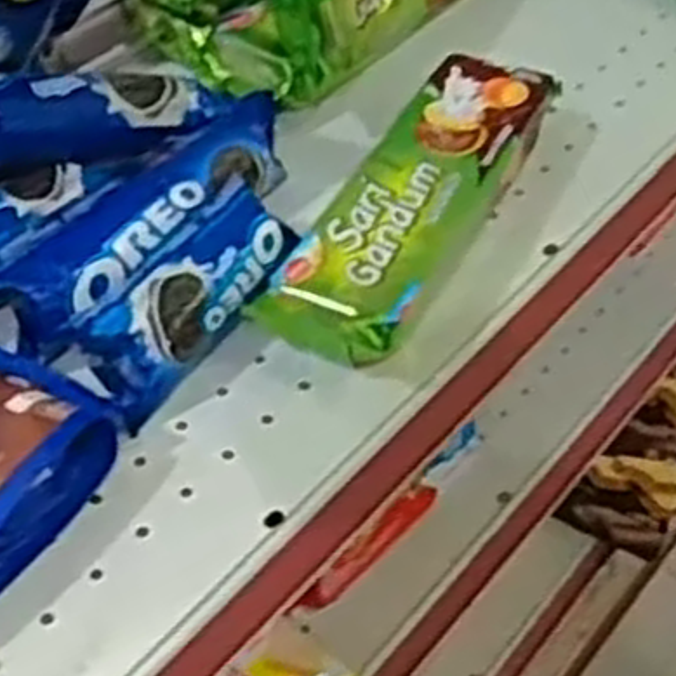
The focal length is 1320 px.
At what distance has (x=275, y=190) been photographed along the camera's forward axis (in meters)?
0.658

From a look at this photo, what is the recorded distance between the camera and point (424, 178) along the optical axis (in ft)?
1.974

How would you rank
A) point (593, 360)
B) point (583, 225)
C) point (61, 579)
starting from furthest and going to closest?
point (593, 360)
point (583, 225)
point (61, 579)

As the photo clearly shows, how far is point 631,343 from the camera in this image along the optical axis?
0.889 metres

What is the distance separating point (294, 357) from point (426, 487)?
0.699ft

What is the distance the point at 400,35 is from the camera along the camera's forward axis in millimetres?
728

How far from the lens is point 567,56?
0.743m

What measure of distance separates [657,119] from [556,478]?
22.8 centimetres

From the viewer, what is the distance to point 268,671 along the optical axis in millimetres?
630

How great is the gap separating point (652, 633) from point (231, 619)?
3.459 ft

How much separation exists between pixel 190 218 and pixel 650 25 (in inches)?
13.47

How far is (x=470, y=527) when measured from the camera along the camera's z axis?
767 millimetres

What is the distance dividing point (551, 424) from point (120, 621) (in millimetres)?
402

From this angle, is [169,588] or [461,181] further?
[461,181]

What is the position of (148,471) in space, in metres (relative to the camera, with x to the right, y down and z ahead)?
(-0.076, 0.054, 0.531)

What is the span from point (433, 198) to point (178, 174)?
0.117 meters

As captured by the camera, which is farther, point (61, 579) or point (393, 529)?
point (393, 529)

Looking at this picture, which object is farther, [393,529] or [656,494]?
[656,494]

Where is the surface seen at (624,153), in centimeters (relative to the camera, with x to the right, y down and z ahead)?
(15.0, -9.6, 68.9)

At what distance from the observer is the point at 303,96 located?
68.8cm

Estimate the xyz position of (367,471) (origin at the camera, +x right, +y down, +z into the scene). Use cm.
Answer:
(1.2, 5.5, 54.9)

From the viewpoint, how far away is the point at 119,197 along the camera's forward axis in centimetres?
58.6

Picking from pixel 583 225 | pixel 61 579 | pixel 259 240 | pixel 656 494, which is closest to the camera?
pixel 61 579
